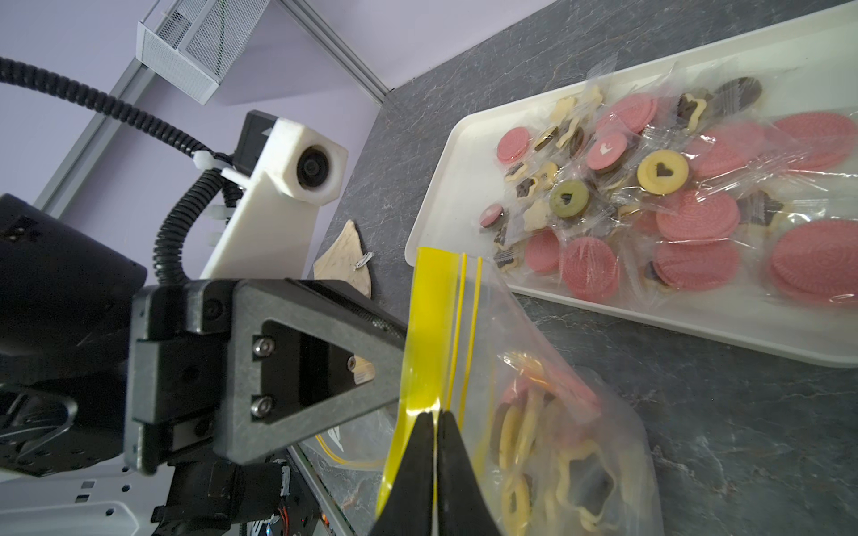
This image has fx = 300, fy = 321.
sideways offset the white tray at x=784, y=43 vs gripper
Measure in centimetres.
26.3 centimetres to the right
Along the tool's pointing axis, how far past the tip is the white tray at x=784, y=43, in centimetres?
roughly 20.7 centimetres
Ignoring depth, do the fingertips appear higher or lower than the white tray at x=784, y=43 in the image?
lower
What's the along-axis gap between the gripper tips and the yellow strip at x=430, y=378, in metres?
roughly 0.009 metres
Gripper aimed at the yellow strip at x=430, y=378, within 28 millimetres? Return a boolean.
true
